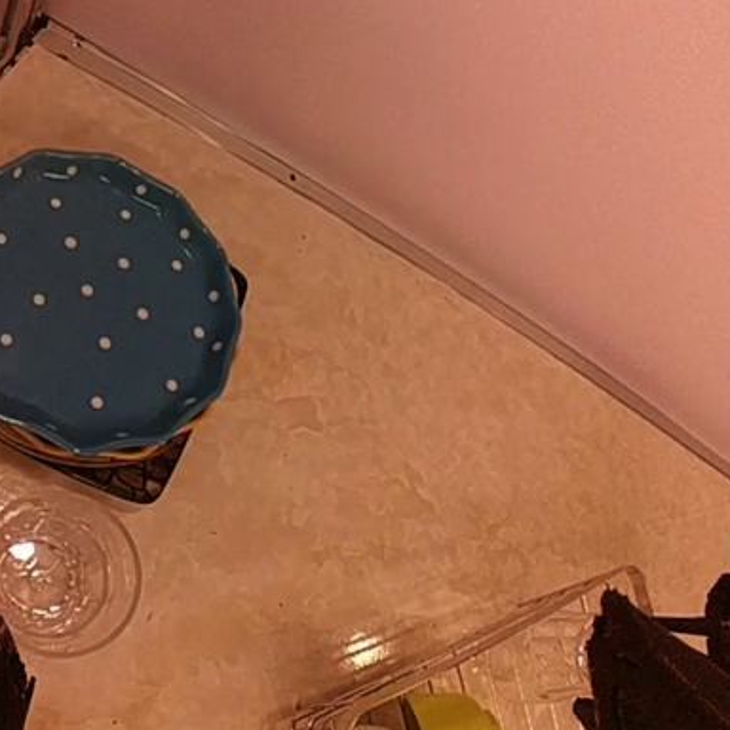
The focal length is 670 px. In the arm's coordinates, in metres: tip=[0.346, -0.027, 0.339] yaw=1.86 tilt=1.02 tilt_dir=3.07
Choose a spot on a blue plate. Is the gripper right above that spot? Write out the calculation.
Blue plate: pixel (88, 314)
Spot straight below the gripper: (25, 625)
Gap right in the picture: about 0.012 m
Gap up in the picture: about 0.183 m
Picture right, in the arm's axes = (cos(yaw), sin(yaw)) = (cos(1.86), sin(1.86)) = (-0.285, 0.958)
Picture up, in the arm's axes = (-sin(yaw), cos(yaw)) = (-0.958, -0.285)
Move = gap right * picture right + gap up * picture up = 0.012 * (-0.285, 0.958) + 0.183 * (-0.958, -0.285) = (-0.179, -0.041) m
New position = tip + move = (0.346, -0.027) + (-0.179, -0.041) = (0.167, -0.068) m
Length of the move = sqrt((-0.179)^2 + (-0.041)^2) = 0.184 m
Lined up (within 0.02 m)? 0.184 >= 0.02, so no
